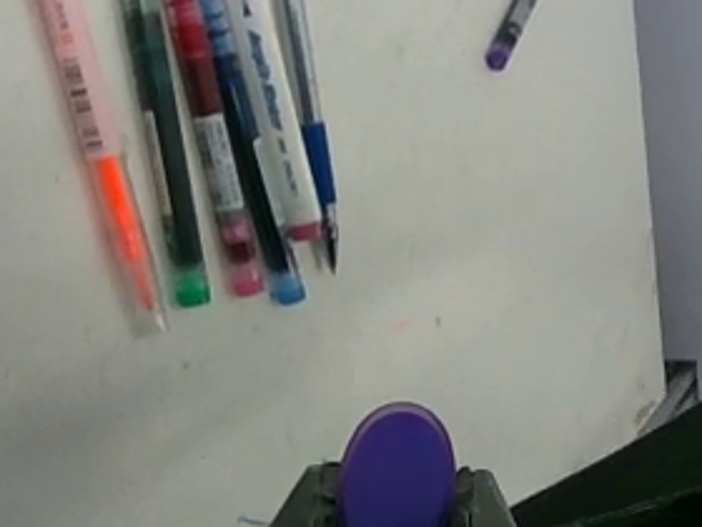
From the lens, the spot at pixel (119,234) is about 28.1 cm away.
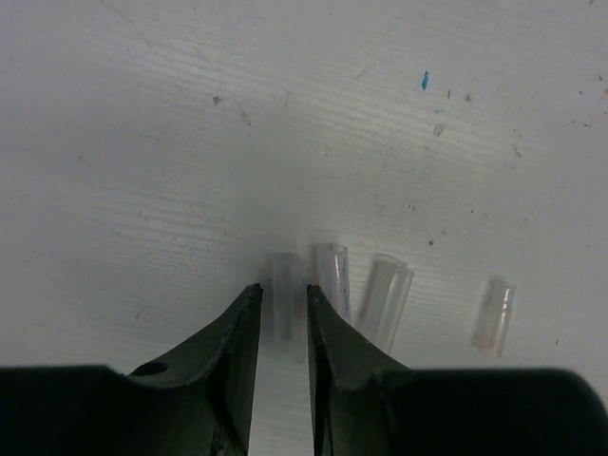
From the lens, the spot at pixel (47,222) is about 14.1 cm away.
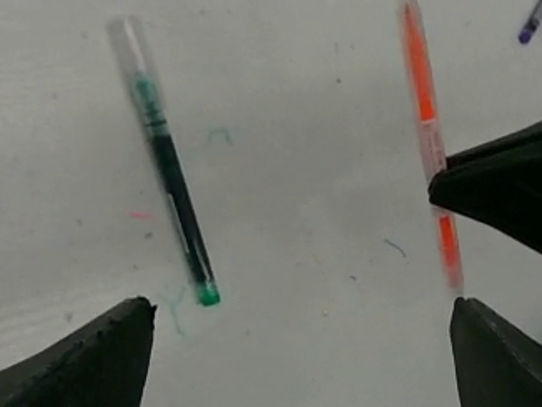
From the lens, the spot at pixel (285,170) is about 36.5 cm away.
